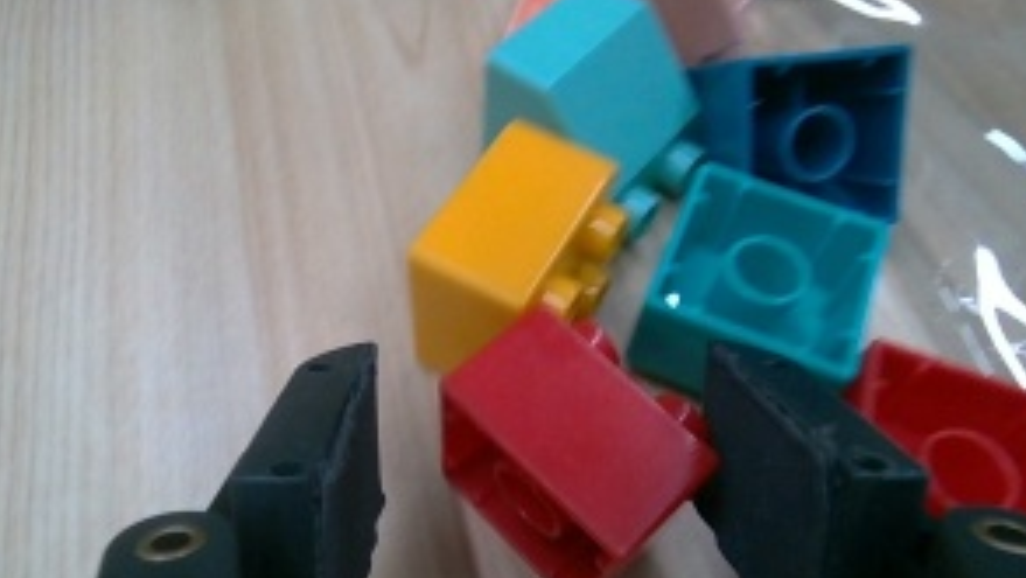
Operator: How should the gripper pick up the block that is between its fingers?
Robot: Close the fingers gently on opposite sides of the block and lift it straight up so it doesn't knock its neighbors.
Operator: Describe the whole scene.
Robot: Several colorful toy building blocks lie in a loose cluster on a pale wood-grain surface. Two dark gripper fingers reach in from the bottom, with a red block between them. Shiny, clear plastic-like material shows on the right side.
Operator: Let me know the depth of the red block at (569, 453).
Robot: approx. 8 cm
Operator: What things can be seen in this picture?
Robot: There are red, yellow-orange, teal, light blue, dark blue and pinkish toy blocks, two dark gripper fingers, a wood-grain surface and some shiny clear material.
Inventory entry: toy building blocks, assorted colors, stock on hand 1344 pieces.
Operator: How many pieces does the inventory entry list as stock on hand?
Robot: The entry lists 1344 pieces in stock.
